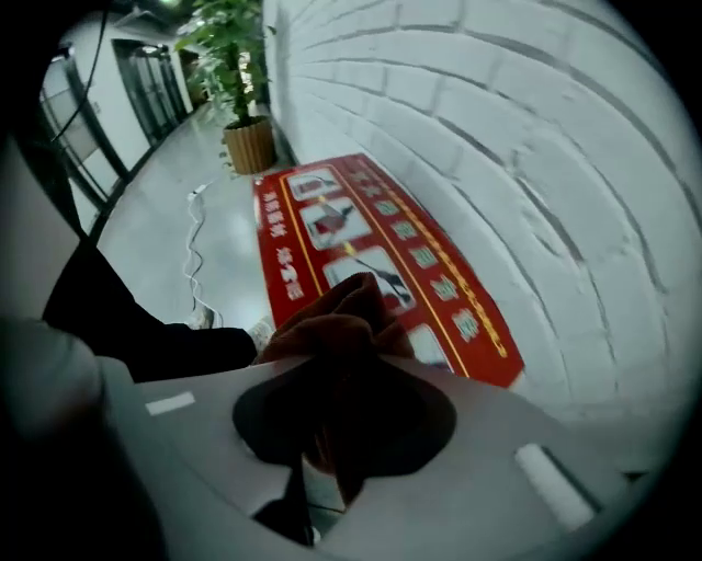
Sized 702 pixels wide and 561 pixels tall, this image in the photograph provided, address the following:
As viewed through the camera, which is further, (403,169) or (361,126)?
(361,126)

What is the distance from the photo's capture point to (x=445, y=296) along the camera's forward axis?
0.433ft

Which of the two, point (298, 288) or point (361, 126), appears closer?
point (298, 288)

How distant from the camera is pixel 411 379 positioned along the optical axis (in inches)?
2.59

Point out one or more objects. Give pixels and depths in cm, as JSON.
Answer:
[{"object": "red instruction panel", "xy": [328, 218], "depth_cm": 16.7}]

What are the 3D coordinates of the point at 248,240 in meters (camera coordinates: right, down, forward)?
(-0.548, -0.197, 0.791)

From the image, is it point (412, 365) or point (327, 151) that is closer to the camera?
point (412, 365)

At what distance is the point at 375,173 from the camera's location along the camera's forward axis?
20.7cm

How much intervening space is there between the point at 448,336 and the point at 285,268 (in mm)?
147

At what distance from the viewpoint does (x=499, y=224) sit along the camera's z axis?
0.469 feet

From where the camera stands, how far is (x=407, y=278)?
0.14 metres

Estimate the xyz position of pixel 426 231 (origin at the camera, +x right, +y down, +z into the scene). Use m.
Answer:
(0.078, -0.048, 0.162)

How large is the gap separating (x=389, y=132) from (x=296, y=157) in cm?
99.2

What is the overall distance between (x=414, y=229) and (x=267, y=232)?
15.2cm

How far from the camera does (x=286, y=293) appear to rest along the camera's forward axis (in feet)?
0.43

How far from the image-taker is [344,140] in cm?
36.9

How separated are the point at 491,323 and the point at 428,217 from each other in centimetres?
12.8

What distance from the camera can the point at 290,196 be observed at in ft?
0.60
